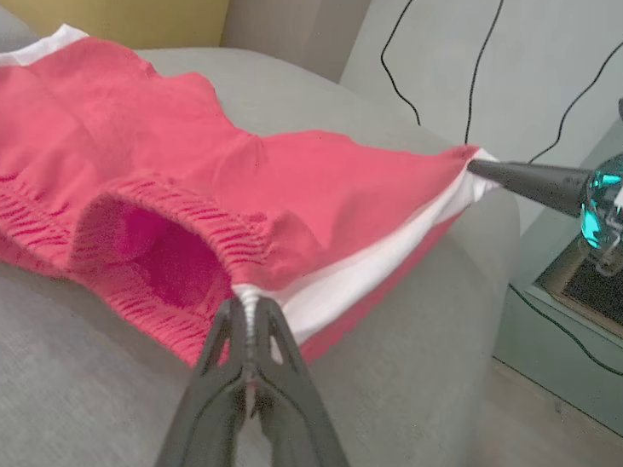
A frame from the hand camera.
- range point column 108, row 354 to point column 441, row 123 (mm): 903
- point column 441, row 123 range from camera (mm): 944
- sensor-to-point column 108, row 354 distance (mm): 158
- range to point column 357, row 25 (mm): 933
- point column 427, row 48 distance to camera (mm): 909
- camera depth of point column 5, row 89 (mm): 201
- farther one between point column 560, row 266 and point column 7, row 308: point column 560, row 266
